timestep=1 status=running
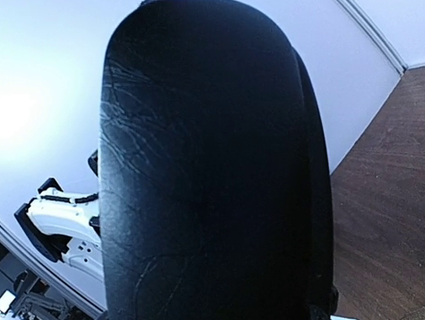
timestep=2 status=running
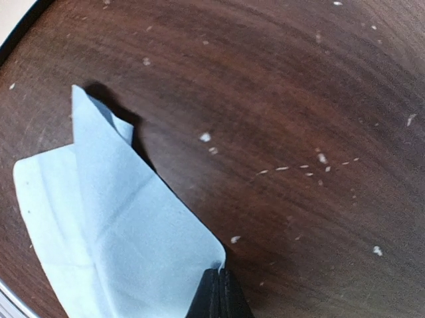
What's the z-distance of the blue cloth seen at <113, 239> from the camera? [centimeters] 8.8 centimetres
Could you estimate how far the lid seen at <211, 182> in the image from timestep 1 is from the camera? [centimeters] 7.7 centimetres
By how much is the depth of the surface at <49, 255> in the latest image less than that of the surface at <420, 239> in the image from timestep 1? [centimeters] 23.2 centimetres
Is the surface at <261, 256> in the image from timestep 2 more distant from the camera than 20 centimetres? no
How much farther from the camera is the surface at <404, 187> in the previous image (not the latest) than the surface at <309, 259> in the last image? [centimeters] 33.4 centimetres
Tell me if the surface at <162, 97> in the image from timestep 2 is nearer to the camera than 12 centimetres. yes
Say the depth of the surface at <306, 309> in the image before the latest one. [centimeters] 8.0 centimetres
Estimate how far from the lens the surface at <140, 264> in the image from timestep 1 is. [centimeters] 7.4 centimetres
